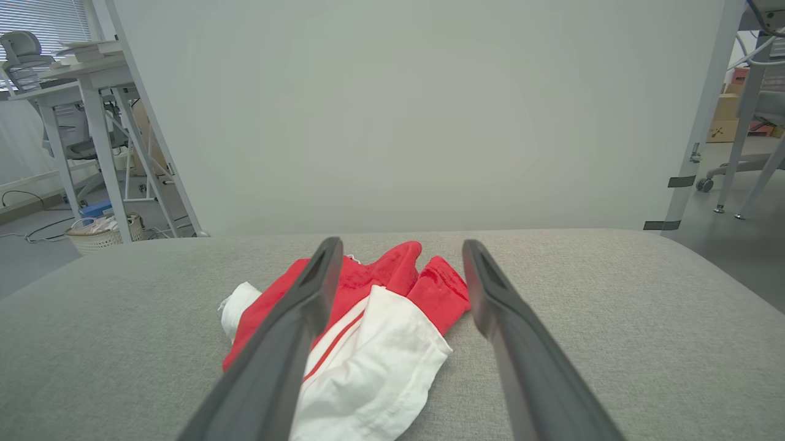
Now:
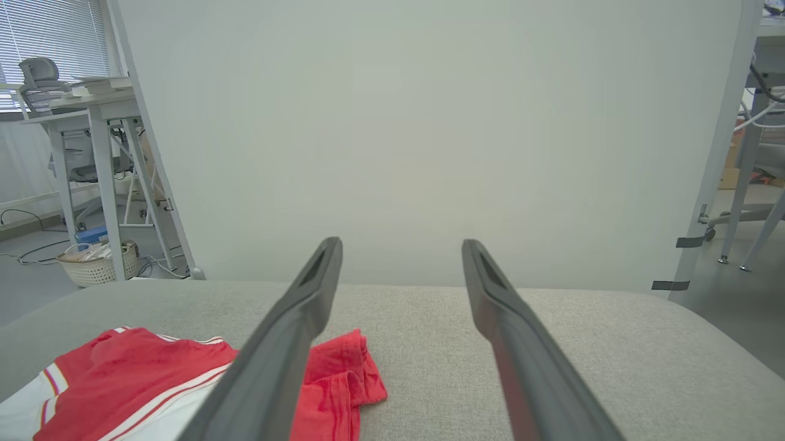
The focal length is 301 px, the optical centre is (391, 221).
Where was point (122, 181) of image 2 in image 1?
[119, 157]
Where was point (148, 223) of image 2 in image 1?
[149, 197]
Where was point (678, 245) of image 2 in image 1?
[670, 185]
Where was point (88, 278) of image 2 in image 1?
[96, 249]
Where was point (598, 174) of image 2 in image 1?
[592, 116]
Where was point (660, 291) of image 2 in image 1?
[652, 231]
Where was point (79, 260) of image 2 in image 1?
[86, 233]
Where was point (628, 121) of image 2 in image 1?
[623, 60]
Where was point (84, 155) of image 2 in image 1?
[78, 132]
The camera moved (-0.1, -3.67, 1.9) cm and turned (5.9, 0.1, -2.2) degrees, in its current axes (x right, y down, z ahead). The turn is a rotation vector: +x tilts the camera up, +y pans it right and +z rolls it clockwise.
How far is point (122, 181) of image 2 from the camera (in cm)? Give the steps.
Match in image 1: (119, 157)
Lens distortion: too large to triangulate
Estimated depth ≈ 236.6 cm
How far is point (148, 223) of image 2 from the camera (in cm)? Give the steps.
Match in image 1: (149, 197)
Lens distortion: small
Corrected for the turn = (149, 197) rotated by (-5.9, -0.1, 2.2) degrees = (150, 219)
Parallax in y = 219 − 223 = -4 px, too small to triangulate
Estimated depth ≈ 206.3 cm
